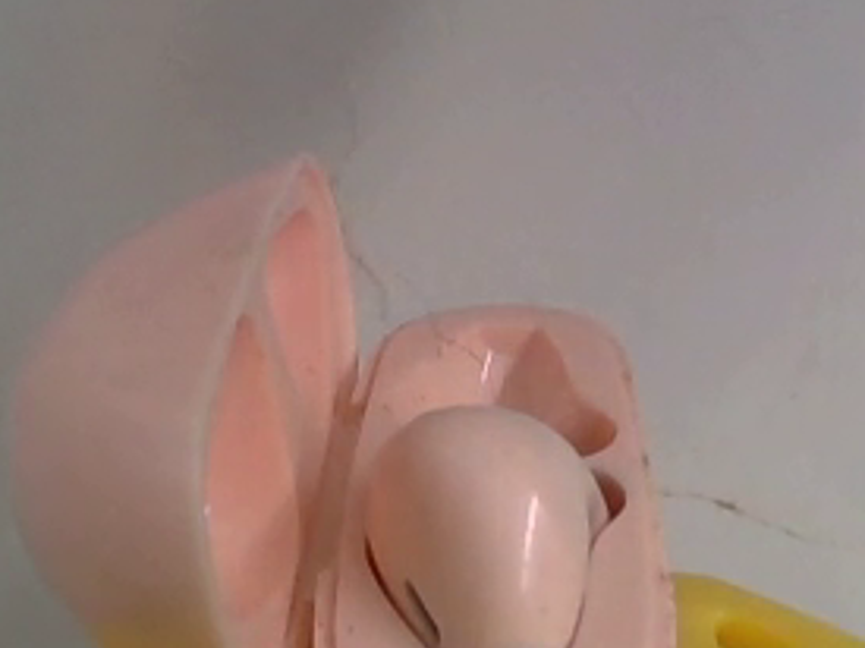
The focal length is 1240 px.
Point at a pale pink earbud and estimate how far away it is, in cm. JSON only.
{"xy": [482, 517], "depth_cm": 6.5}
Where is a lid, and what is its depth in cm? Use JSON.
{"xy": [190, 375], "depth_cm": 6.4}
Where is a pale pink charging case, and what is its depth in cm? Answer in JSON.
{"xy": [196, 438], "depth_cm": 6.0}
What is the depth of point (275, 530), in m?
0.073
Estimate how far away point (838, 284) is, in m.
0.209
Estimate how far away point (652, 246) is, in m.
0.209
